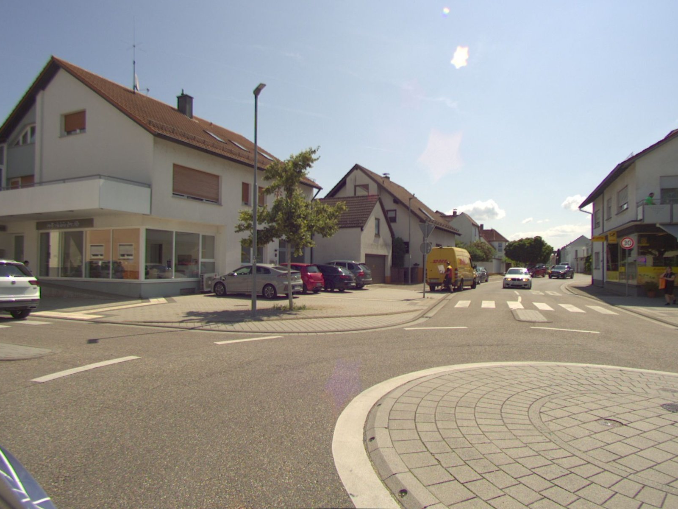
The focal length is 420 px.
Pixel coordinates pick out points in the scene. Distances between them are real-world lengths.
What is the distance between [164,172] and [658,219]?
22926 millimetres

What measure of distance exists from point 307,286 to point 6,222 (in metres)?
16.1

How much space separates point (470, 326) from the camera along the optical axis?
34.1 feet

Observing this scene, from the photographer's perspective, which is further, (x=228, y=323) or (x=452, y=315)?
(x=452, y=315)

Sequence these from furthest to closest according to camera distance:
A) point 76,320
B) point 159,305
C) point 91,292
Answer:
point 91,292 → point 159,305 → point 76,320

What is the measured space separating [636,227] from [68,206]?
26.1 m

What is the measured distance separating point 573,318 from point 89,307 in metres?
15.9

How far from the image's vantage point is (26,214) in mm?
17809

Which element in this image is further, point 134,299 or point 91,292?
point 91,292

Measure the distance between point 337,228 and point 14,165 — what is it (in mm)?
19004

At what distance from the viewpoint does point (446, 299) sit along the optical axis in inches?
783

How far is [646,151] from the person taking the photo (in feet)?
68.9

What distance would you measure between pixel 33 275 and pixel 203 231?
381 inches

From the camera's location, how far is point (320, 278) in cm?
2135

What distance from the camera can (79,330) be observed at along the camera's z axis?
9998mm

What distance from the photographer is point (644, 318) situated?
13.1 m

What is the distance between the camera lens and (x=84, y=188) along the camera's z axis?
1606 cm

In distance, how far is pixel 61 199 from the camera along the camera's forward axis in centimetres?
1672

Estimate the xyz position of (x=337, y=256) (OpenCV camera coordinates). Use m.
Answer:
(-0.09, 0.16, 28.33)

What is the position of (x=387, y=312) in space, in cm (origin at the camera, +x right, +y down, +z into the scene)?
(158, 181, 1353)

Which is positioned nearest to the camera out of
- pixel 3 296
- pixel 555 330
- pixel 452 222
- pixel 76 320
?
pixel 555 330

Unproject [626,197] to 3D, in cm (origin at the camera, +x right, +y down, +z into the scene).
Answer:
(1626, -311, 2380)

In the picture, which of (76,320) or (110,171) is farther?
(110,171)
